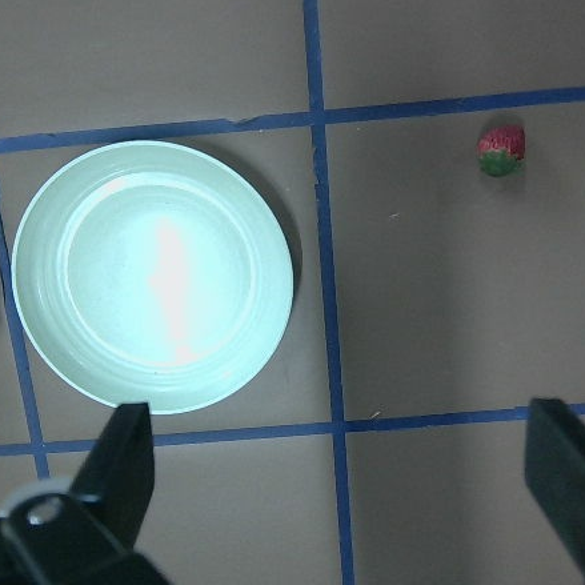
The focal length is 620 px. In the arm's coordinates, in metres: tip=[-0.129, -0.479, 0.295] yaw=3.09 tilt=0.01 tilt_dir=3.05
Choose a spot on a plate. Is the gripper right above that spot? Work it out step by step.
Plate: pixel (153, 285)
Where the gripper would land: (315, 231)
Error right in the image ~ -0.119 m
Error up in the image ~ -0.037 m
Image right, in the arm's axes = (cos(yaw), sin(yaw)) = (cos(3.09), sin(3.09)) = (-0.999, 0.052)
Image up, in the arm's axes = (-sin(yaw), cos(yaw)) = (-0.052, -0.999)
Move = error right * image right + error up * image up = -0.119 * (-0.999, 0.052) + (-0.037) * (-0.052, -0.999) = (0.121, 0.031) m
Target = tip + move = (-0.129, -0.479) + (0.121, 0.031) = (-0.008, -0.448) m
Length of the move = sqrt(0.121**2 + 0.031**2) = 0.125 m
Lined up (within 0.02 m)? 0.125 >= 0.02, so no
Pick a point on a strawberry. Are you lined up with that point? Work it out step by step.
Strawberry: pixel (500, 145)
Where the gripper would land: (315, 231)
Error right in the image ~ 0.122 m
Error up in the image ~ 0.059 m
Image right, in the arm's axes = (cos(yaw), sin(yaw)) = (cos(3.09), sin(3.09)) = (-0.999, 0.052)
Image up, in the arm's axes = (-sin(yaw), cos(yaw)) = (-0.052, -0.999)
Move = error right * image right + error up * image up = 0.122 * (-0.999, 0.052) + 0.059 * (-0.052, -0.999) = (-0.125, -0.053) m
Target = tip + move = (-0.129, -0.479) + (-0.125, -0.053) = (-0.254, -0.532) m
Length of the move = sqrt((-0.125)**2 + (-0.053)**2) = 0.136 m
Lined up (within 0.02 m)? 0.136 >= 0.02, so no
